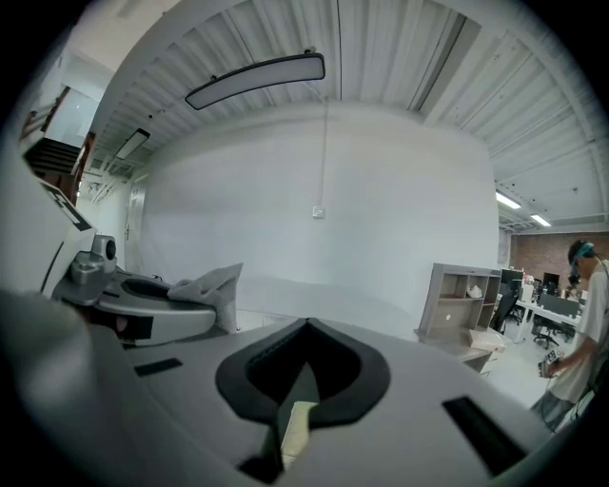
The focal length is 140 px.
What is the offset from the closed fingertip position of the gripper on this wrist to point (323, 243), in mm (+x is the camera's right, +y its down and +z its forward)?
(143, -74, 1014)

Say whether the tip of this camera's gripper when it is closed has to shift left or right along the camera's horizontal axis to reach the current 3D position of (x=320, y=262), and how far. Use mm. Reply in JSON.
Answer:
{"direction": "right", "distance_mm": 121}

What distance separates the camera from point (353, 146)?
1.057m

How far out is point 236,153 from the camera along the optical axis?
1257 millimetres

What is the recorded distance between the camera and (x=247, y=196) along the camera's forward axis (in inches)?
48.65

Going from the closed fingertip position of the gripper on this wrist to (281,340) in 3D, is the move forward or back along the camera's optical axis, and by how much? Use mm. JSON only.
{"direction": "back", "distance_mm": 31}

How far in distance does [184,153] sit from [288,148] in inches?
62.35

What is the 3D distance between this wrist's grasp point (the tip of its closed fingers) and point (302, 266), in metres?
1.052

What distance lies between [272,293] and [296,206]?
2.292ft

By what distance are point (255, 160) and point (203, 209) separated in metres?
0.774

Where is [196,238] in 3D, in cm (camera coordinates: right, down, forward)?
(-121.0, -9.3, 137.0)

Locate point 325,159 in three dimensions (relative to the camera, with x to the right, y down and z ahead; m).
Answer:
(0.171, -0.742, 1.103)

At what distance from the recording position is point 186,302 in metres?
0.102

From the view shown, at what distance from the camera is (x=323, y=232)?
1.120 meters

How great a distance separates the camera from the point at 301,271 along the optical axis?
115.4 cm

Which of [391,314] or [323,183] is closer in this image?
[391,314]

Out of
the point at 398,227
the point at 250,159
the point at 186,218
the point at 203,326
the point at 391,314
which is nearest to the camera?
the point at 203,326

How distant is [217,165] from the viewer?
51.28 inches

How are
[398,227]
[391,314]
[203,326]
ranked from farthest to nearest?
[398,227] > [391,314] > [203,326]

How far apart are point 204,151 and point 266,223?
131.5cm

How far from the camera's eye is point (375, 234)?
1.046 m

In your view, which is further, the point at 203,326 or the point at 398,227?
the point at 398,227

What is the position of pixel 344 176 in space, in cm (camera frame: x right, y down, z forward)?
(31.8, -57.2, 107.9)

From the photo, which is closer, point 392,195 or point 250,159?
point 392,195

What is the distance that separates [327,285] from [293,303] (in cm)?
44.1

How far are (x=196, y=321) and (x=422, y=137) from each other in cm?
181.2

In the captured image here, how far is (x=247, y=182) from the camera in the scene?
1235 mm
